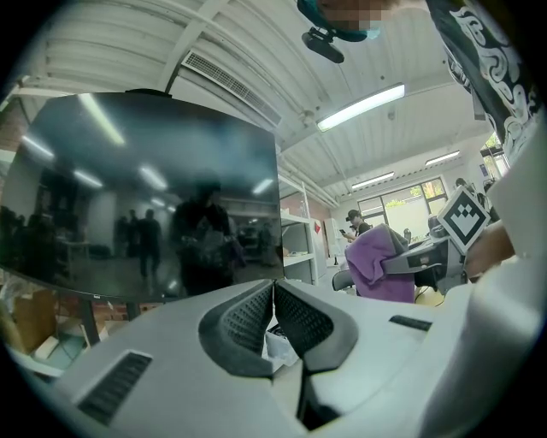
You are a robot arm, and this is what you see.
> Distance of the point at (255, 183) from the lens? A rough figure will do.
Approximately 541 millimetres
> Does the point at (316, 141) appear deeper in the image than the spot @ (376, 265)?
Yes
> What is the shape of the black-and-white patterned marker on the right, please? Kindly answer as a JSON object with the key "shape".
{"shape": "square"}
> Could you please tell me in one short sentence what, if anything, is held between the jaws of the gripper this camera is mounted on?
The gripper doesn't appear to be clearly holding anything.
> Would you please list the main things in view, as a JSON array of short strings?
["gripper jaws", "large dark screen", "purple cloth", "black-and-white square marker", "ceiling lights", "window", "people", "shelves"]
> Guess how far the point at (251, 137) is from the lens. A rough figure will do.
Approximately 569 millimetres
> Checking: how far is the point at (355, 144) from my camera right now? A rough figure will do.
Approximately 2328 millimetres
